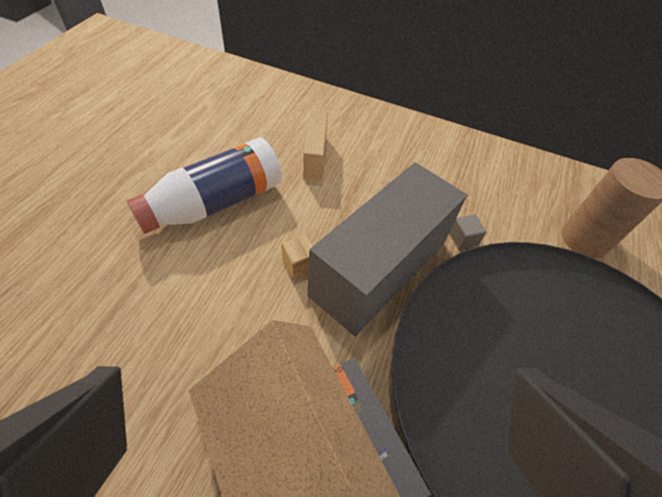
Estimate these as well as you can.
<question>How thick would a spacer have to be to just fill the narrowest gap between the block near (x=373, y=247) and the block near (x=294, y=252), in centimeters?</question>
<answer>1.1 cm</answer>
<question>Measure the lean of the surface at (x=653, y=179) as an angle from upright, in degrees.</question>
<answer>90 degrees</answer>
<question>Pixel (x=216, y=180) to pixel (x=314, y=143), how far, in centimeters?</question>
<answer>10.1 cm</answer>
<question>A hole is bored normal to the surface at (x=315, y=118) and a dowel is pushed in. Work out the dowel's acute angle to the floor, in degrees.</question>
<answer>90 degrees</answer>
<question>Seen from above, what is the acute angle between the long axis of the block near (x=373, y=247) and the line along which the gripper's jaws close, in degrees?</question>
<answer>47 degrees</answer>
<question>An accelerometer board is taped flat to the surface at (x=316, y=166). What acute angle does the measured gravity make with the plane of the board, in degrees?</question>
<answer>1 degree</answer>
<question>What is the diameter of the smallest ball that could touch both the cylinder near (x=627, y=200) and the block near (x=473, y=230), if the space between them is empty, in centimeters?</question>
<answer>8.2 cm</answer>
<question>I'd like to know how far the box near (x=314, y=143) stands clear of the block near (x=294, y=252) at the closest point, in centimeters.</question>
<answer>8.3 cm</answer>
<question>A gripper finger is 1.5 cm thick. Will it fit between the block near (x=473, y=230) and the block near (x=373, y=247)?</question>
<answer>No</answer>
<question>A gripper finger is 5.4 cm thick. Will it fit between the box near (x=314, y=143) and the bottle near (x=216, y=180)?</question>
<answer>No</answer>
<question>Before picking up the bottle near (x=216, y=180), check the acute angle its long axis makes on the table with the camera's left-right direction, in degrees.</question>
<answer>36 degrees</answer>
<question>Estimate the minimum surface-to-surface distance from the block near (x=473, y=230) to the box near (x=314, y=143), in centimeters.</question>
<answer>12.9 cm</answer>
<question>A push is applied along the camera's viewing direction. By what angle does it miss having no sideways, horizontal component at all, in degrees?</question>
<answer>36 degrees</answer>
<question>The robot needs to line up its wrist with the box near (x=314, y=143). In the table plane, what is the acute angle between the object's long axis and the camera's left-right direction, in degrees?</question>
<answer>86 degrees</answer>
